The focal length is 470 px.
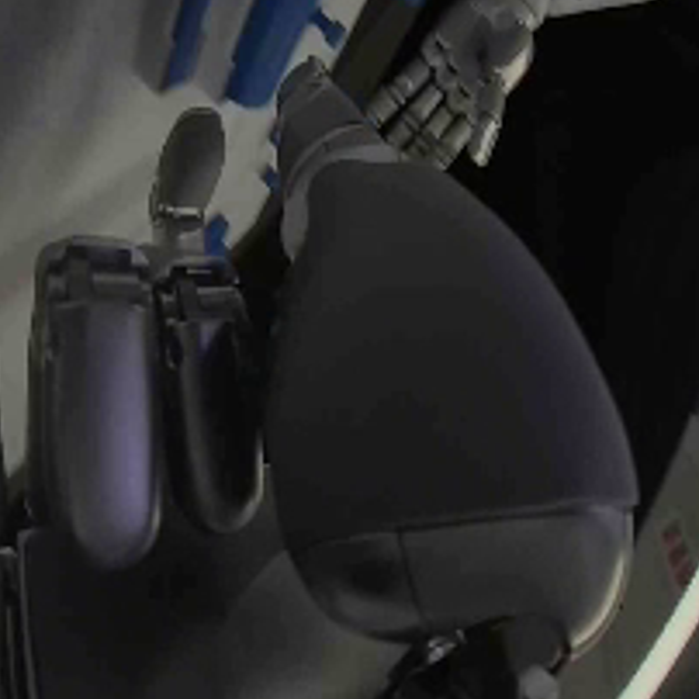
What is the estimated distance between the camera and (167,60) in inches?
5.22

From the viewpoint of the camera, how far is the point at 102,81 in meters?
0.122

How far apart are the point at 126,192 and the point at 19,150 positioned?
0.074 metres

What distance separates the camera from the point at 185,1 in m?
0.119

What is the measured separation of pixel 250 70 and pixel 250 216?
304 millimetres

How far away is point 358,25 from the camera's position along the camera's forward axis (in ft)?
1.243

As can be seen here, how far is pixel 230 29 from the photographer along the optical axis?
14.9 centimetres

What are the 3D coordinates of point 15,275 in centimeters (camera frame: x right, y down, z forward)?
(-12.1, -1.6, 14.1)

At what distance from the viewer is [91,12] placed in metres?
0.098

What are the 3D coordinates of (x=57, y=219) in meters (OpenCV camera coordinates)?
(-0.109, -0.035, 0.148)

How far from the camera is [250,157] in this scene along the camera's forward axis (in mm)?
324

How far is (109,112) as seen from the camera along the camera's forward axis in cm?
13.6

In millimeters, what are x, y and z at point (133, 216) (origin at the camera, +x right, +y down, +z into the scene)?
(-97, -46, 190)

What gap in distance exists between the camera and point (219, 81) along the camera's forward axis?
0.166 meters
